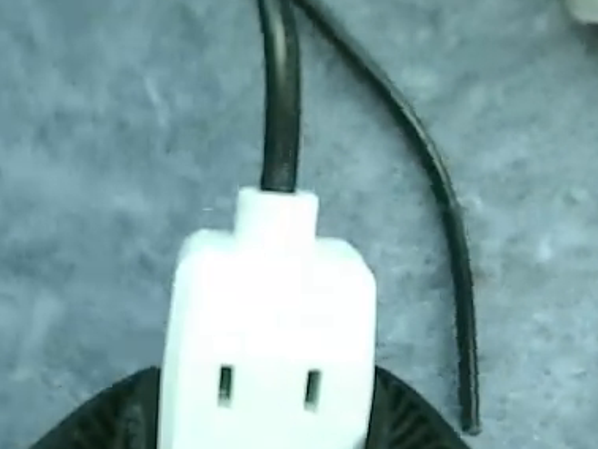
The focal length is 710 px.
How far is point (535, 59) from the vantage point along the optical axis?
13.3 centimetres

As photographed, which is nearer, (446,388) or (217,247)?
(217,247)

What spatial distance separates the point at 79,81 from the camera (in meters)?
0.13

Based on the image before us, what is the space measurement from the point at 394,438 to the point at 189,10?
0.08 metres

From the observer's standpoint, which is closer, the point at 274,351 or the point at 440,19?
the point at 274,351

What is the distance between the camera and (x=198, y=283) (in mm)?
103

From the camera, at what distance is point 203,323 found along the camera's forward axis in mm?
103

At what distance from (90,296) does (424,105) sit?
0.07 metres

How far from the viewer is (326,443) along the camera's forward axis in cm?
10.7

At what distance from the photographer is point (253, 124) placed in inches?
5.23

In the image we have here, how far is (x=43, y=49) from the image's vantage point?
130mm

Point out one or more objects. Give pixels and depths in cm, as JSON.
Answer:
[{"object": "white outlet socket", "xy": [263, 405], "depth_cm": 10.5}]

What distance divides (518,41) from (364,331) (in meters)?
0.06

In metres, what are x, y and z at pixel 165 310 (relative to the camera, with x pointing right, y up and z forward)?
(-0.026, -0.017, 0.138)

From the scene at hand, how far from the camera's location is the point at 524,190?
136 millimetres

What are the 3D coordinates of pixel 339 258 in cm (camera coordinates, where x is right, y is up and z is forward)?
(0.6, -0.5, 10.9)

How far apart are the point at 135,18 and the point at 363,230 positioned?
0.06 meters

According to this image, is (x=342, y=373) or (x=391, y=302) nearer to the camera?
(x=342, y=373)
